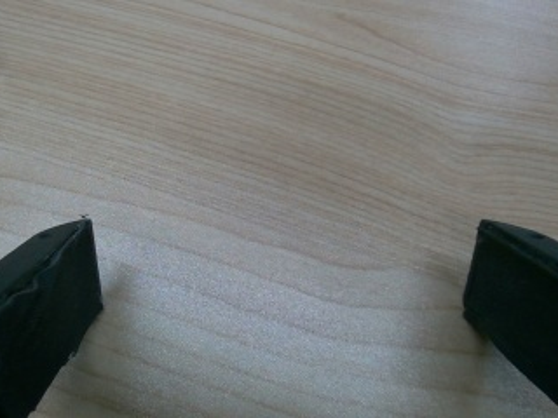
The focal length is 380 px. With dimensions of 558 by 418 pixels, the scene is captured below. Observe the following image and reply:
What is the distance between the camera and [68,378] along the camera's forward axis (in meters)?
0.089

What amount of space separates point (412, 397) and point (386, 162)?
0.068 m

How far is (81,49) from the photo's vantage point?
13.7cm

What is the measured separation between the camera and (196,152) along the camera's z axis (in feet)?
0.394

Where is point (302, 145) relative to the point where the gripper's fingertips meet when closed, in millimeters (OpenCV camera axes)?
(8, -27, 12)

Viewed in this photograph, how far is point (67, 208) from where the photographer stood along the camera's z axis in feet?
0.355

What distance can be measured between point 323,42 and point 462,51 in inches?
2.09

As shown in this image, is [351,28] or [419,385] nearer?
[419,385]

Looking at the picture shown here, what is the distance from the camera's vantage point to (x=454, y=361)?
0.101 m

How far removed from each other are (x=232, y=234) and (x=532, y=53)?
0.444 ft

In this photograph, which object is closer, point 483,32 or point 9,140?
point 9,140

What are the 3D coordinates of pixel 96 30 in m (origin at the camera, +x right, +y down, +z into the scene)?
(-0.071, -0.070, 0.142)

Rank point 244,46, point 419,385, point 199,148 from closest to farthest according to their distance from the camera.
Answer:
point 419,385 → point 199,148 → point 244,46

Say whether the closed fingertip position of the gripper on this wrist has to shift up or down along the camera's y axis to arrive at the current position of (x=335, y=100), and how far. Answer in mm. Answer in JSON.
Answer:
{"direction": "up", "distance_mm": 44}

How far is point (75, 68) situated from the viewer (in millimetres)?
132

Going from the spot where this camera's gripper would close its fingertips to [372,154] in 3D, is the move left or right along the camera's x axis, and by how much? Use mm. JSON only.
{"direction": "right", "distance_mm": 30}

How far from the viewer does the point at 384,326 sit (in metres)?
0.102

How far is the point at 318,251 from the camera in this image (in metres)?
0.109

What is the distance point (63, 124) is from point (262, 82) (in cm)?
7.0

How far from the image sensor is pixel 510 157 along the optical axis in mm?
129

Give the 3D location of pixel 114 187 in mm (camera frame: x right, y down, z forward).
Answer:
(-50, -7, 112)

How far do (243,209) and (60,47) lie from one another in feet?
0.321

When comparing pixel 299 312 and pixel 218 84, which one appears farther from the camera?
pixel 218 84

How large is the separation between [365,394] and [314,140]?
0.076 metres

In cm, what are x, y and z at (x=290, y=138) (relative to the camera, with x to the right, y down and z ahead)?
(0.3, -2.3, 12.5)

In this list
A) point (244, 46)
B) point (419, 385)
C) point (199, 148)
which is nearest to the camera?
point (419, 385)

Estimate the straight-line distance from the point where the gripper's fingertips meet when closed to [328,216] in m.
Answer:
0.015
